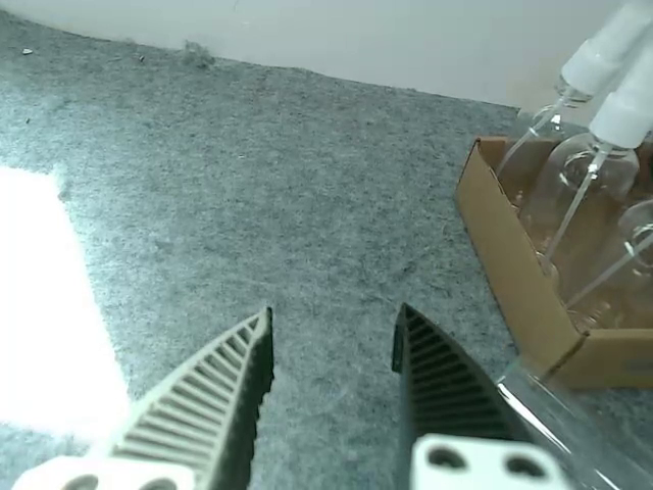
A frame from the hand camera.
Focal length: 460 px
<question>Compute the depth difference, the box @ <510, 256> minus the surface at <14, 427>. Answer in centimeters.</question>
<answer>5.6 centimetres</answer>
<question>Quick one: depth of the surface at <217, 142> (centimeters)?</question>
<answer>37.2 centimetres</answer>
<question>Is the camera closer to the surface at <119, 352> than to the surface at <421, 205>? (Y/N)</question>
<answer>Y</answer>
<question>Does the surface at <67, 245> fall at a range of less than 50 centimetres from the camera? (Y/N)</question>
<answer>Y</answer>
